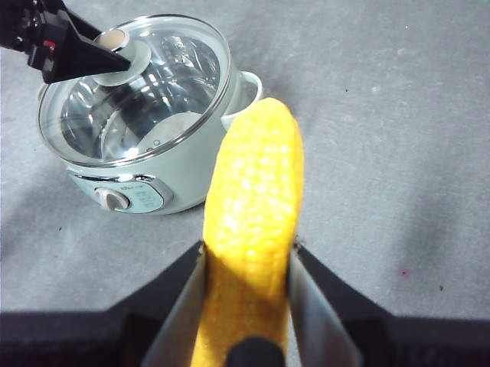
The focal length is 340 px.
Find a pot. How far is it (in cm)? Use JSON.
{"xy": [192, 164], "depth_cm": 38.4}
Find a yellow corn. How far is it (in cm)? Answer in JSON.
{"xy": [256, 207], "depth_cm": 11.4}
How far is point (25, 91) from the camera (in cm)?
67.6
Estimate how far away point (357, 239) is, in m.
0.398
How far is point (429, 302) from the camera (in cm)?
35.1
